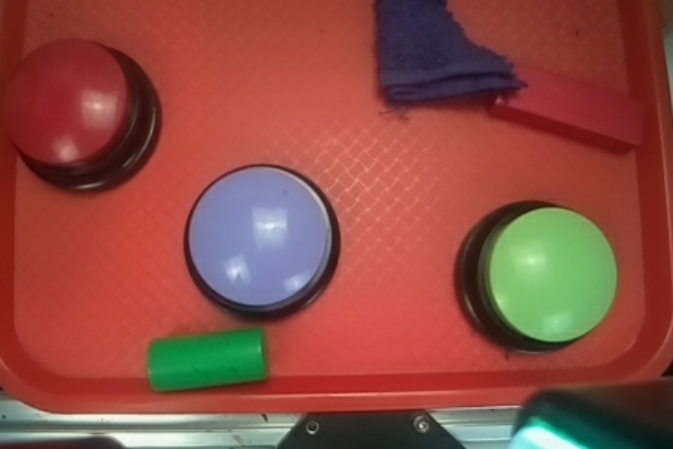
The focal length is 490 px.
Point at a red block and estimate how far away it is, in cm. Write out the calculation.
Position in the image: (567, 109)
Edge pixels: (562, 136), (579, 80)
Size in the image = sqrt((579 - 562)^2 + (136 - 80)^2) = 59 px
Actual size: about 3.4 cm
Distance from the camera = focal length * actual size / size in the image = 490 * 3.4 / 59 = 28.2 cm
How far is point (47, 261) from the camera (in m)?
0.277
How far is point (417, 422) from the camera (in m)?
0.268
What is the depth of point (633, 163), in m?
0.290
